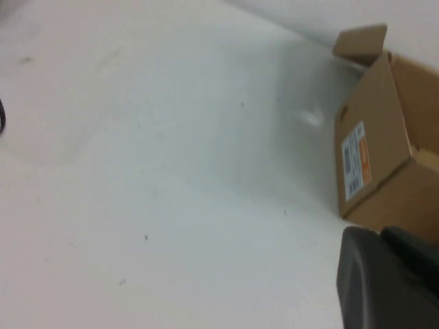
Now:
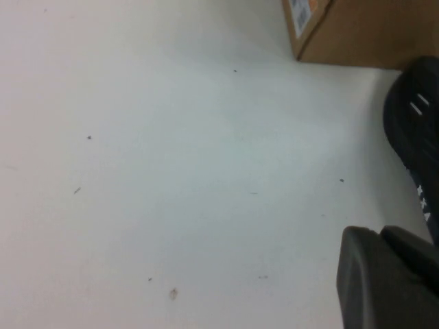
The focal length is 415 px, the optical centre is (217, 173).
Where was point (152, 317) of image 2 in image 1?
out of view
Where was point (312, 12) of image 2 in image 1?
[364, 183]
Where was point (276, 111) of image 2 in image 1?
[314, 259]
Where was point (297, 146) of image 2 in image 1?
[328, 299]
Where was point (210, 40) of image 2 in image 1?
[269, 181]
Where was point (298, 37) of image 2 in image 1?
[346, 200]
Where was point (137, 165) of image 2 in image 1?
[180, 275]
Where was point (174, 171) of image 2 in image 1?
[211, 290]
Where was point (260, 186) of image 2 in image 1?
out of view
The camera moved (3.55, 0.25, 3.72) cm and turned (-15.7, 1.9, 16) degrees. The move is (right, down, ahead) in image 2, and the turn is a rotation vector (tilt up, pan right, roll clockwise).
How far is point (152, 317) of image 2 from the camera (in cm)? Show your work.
In image 1: out of view, so can't triangulate
Estimated depth ≈ 31.5 cm
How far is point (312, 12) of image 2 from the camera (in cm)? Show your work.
In image 1: (364, 183)
Lens distortion: small
Without the rotation = (364, 183) rotated by (15.7, -1.9, -16) degrees = (336, 28)
Parallax in x = 336 - 312 = 24 px
Pixels from centre = 336 - 217 = 119 px
Depth = (focal length × move right - pixels from centre × move ahead) / parallax = (415 × 3.55 - 119 × 3.72) / 24 = (1473.25 - 442.68) / 24 = 1030.57 / 24 = 42.9 cm
